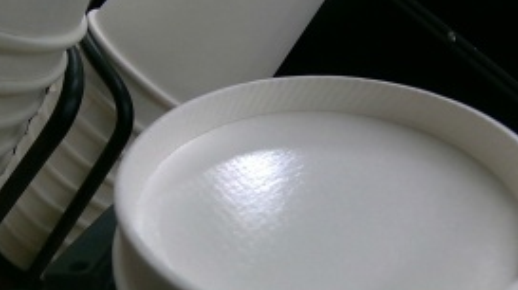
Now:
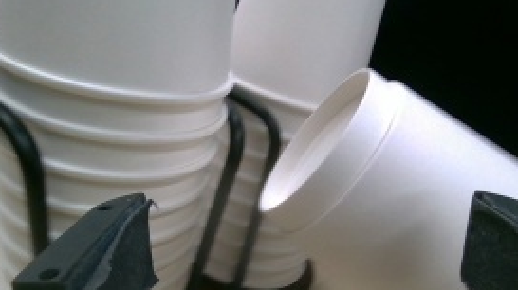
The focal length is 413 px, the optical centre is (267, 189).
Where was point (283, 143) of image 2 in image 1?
[133, 133]
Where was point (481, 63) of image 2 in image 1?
hidden
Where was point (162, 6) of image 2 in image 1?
out of view
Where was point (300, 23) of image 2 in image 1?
[194, 4]
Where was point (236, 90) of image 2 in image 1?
[95, 49]
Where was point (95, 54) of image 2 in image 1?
out of view
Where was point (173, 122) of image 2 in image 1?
out of view
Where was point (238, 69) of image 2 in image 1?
[108, 26]
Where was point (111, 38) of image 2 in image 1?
out of view
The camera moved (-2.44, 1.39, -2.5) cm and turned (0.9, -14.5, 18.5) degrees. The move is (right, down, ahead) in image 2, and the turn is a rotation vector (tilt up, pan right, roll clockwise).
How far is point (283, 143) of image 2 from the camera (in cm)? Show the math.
Same point in image 1: (133, 133)
Lens distortion: small
Corrected for the turn = (133, 133) rotated by (-0.9, 14.5, -18.5) degrees = (231, 169)
Parallax in x = 231 - 283 = -52 px
Pixels from centre = 231 - 267 = -36 px
Depth = (focal length · move right - pixels from centre · move ahead) / parallax = (413 · (-2.44) - (-36) · (-2.5)) / (-52) = (-1007.72 - 90) / (-52) = -1097.72 / (-52) = 21.1 cm
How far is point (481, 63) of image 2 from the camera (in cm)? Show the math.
Same point in image 1: hidden, so can't triangulate
Depth by eye ≈ 106.7 cm
